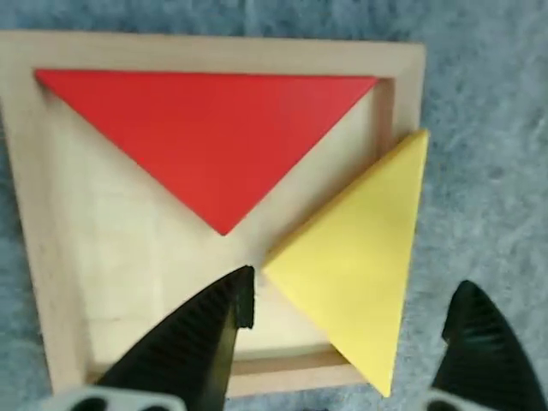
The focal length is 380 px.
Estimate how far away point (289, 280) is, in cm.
13.1
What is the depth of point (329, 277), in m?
0.13
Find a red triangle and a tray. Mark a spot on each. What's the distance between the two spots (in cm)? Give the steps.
Red triangle: pixel (210, 136), depth ≈ 11.5 cm
Tray: pixel (24, 213), depth ≈ 11.4 cm
Gap across the image ≈ 5.9 cm
Depth gap = 11.5 - 11.4 = 0.1 cm
Straight-line distance = √(gap across the image² + depth gap²) = √(5.9² + 0.1²) = 5.9 cm
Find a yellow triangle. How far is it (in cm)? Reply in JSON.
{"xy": [360, 256], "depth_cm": 13.5}
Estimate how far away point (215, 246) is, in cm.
13.4
